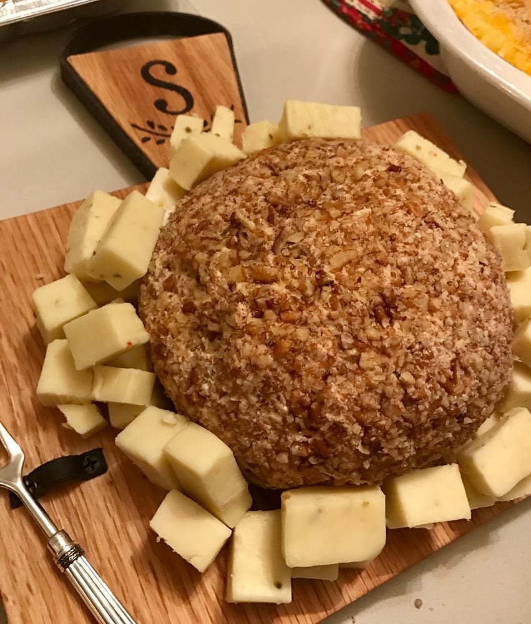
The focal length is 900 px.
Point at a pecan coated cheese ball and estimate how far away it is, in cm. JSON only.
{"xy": [329, 313], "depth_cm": 27.8}
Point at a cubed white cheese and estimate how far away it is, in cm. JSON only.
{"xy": [332, 525], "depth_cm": 27.6}
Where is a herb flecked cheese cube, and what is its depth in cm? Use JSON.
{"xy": [209, 472], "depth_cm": 27.1}
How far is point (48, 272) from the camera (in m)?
0.330
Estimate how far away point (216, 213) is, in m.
0.302
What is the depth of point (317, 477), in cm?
28.2
